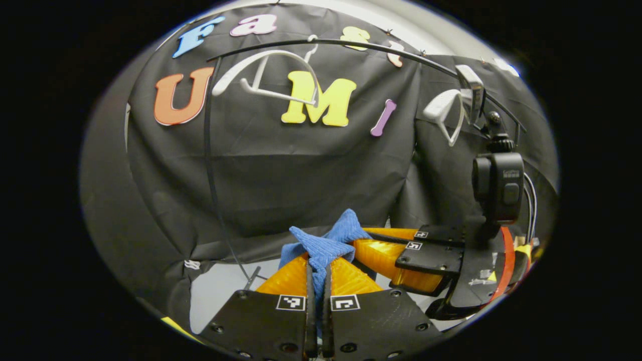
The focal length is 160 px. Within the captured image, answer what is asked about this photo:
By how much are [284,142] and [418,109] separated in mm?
823

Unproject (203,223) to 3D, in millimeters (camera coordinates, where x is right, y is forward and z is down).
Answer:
(-633, 670, 257)

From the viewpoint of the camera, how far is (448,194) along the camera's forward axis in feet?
2.109

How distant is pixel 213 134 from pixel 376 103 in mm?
771

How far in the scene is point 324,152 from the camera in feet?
2.336

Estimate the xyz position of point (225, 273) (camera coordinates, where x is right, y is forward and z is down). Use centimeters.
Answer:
(-68.5, 81.9, 74.5)

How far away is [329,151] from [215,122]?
520mm

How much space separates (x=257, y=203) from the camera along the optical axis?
0.720 meters

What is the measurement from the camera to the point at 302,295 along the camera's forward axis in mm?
67

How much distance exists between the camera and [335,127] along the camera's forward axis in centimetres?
66.9

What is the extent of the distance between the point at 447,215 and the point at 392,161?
1.623ft

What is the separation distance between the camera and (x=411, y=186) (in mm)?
898

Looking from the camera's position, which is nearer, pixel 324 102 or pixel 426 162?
pixel 324 102

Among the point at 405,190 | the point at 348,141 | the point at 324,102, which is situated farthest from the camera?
the point at 405,190

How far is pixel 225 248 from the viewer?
0.823 meters

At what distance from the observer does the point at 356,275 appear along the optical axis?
0.090m

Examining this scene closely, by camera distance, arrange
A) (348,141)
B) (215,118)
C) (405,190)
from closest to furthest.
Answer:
(215,118) → (348,141) → (405,190)

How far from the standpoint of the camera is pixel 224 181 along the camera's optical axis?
0.602 meters

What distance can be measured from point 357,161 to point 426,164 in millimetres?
424

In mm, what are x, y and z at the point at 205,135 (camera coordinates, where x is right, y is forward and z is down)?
(-295, 316, -139)

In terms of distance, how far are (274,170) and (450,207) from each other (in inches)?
36.20

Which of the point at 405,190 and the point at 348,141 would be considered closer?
the point at 348,141

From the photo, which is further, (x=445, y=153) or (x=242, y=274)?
(x=242, y=274)
